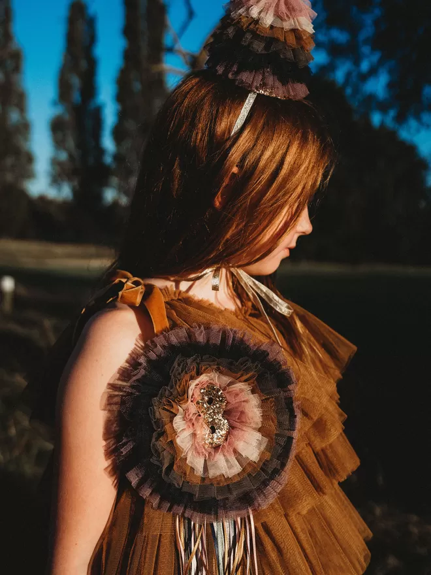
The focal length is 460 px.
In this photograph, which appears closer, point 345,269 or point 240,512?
point 240,512

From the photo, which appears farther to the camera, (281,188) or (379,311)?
(379,311)

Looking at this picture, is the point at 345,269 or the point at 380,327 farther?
the point at 345,269

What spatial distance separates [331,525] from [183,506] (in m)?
0.45

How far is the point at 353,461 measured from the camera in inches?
48.6

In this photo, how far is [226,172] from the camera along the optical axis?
3.55 feet

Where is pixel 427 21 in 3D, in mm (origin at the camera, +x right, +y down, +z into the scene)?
(864, -1082, 1880)

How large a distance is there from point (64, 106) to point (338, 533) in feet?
75.6

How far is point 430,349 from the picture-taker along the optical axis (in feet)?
9.39

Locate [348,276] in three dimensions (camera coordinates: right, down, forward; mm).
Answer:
(1852, -150, 6426)

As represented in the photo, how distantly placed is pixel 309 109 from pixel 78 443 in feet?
3.14

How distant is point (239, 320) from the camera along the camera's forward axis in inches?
50.4

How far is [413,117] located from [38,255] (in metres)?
20.7

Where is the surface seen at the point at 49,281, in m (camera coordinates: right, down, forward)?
(-5.05, -0.17, 14.05)

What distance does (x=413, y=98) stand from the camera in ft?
6.78

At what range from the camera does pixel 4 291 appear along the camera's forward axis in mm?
5184

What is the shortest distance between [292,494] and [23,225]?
26.7 metres

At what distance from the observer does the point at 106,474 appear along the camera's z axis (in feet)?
3.09

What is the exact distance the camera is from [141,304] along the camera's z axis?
1.06 metres

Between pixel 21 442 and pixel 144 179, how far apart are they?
3.00 meters

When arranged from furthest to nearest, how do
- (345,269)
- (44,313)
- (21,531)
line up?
(44,313) > (345,269) > (21,531)

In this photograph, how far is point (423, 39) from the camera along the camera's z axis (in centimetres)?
191

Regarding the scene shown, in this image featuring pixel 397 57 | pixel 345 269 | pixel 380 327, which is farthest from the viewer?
pixel 345 269
